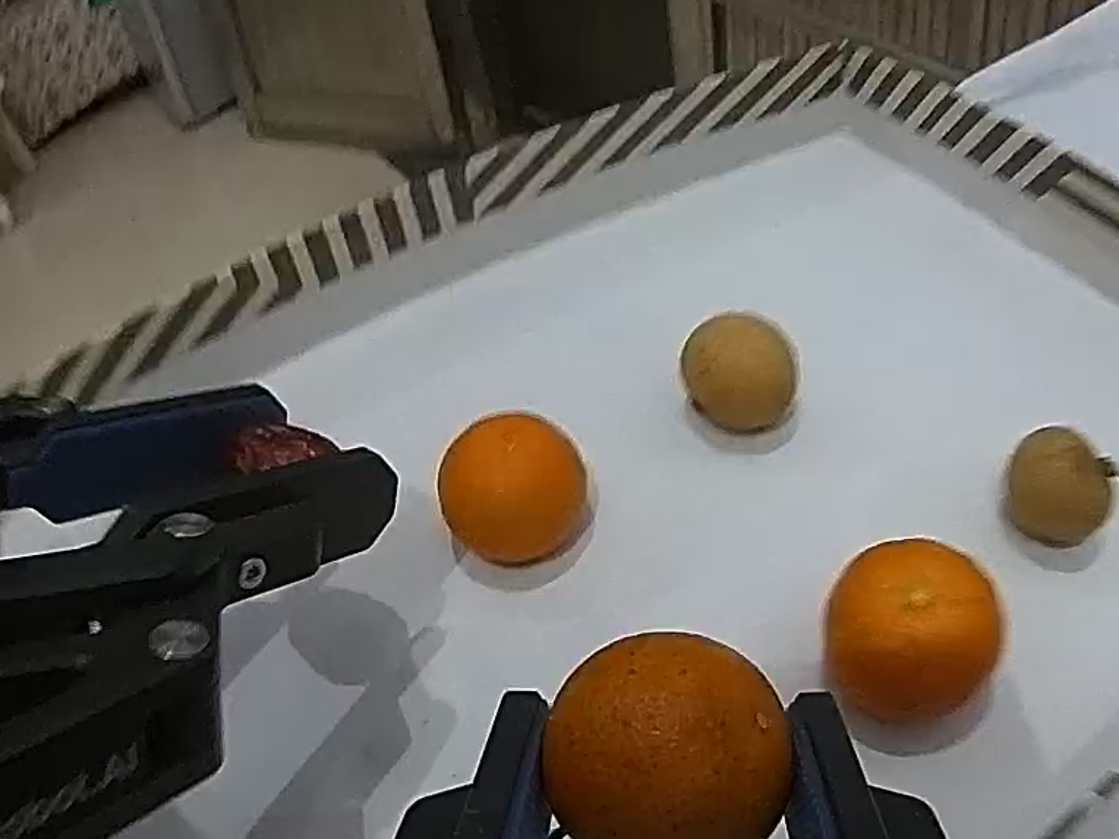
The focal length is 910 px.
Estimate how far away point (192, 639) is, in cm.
9.1
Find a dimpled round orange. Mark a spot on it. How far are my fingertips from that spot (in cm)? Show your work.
Where the fingertips would meet: pixel (657, 743), depth ≈ 12.9 cm
Dimpled round orange: pixel (662, 732), depth ≈ 10.3 cm
Ahead = object depth - fingertip depth = 10.3 - 12.9 = -2.6 cm
Right of the fingertips ≈ 0.0 cm
Down from the fingertips ≈ -0.9 cm
Distance = √(ahead² + right² + down²) = √((-2.6)² + 0.0² + (-0.9)²) = 2.8 cm
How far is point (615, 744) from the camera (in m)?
0.104
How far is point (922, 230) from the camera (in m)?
0.266
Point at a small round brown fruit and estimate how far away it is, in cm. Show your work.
Location: (735, 362)
Opposite edges: (738, 312), (738, 432)
Size in pixels = 432 - 312 = 120 px
Real size ≈ 2.8 cm
Depth = focal length · real size / size in pixels = 910 · 2.8 / 120 = 21.2 cm
